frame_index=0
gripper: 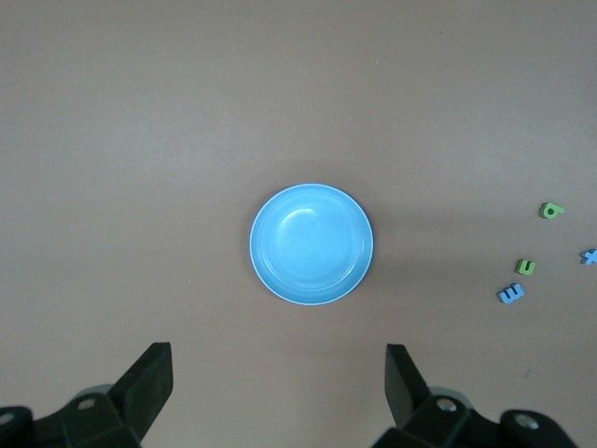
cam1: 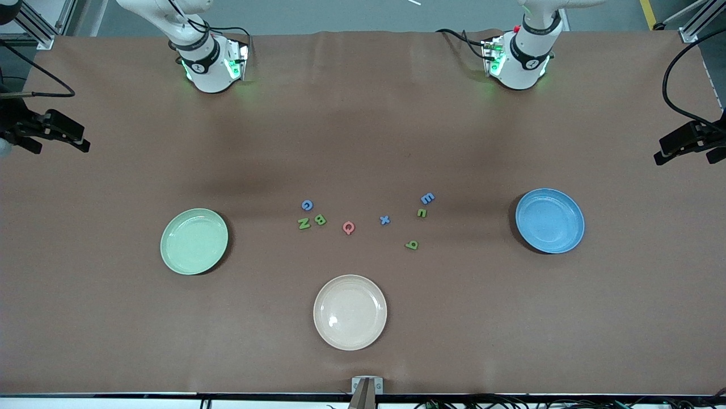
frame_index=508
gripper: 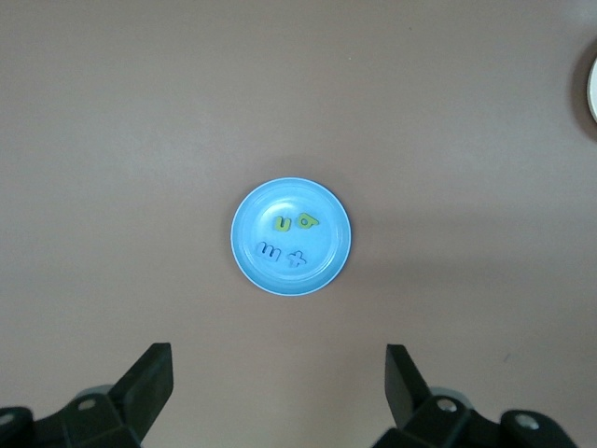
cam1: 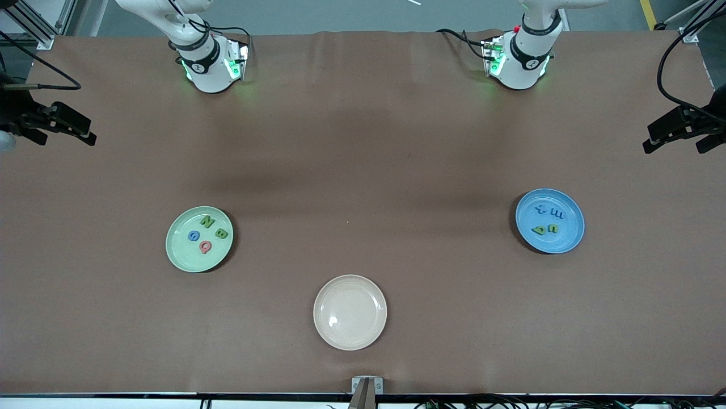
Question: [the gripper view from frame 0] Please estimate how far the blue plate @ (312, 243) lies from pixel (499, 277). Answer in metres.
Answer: 0.329 m.

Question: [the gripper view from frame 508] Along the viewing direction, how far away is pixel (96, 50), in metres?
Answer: 0.588 m.

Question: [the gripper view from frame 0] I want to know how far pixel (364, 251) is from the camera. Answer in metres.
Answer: 0.598 m.

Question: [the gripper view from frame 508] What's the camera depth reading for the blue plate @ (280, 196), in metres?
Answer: 0.613 m.

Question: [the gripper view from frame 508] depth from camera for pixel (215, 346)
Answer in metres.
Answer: 0.652 m.

